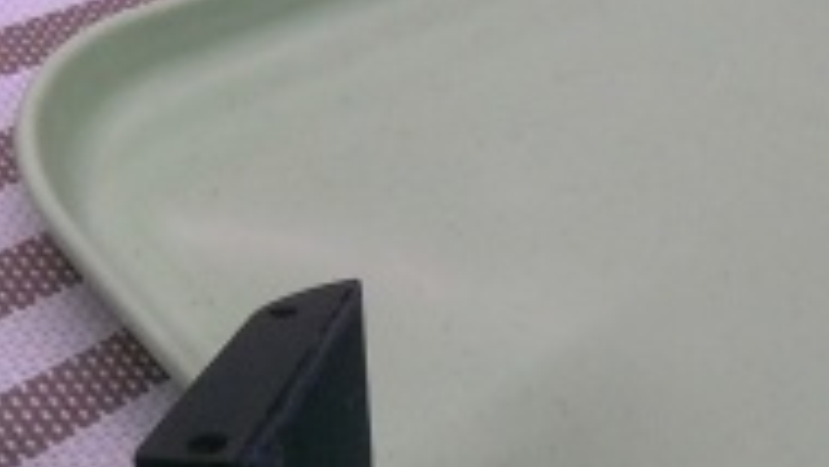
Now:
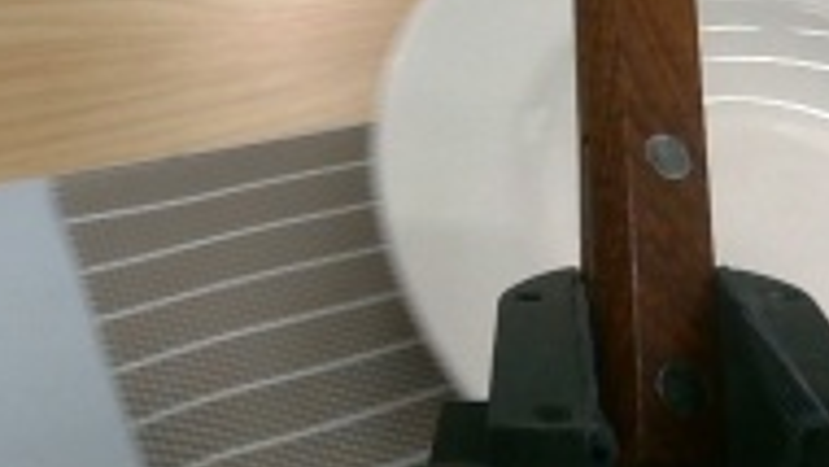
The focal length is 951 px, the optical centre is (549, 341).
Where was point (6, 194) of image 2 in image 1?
out of view
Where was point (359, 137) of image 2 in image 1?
out of view
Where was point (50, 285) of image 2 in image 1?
out of view
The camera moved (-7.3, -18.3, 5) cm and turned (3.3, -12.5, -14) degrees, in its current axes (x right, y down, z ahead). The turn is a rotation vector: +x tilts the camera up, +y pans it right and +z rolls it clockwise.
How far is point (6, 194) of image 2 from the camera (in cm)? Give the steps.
Same point in image 1: out of view, so can't triangulate
Estimated depth: about 20.3 cm
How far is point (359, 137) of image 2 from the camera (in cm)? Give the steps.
Same point in image 1: out of view, so can't triangulate
Estimated depth: about 23.1 cm
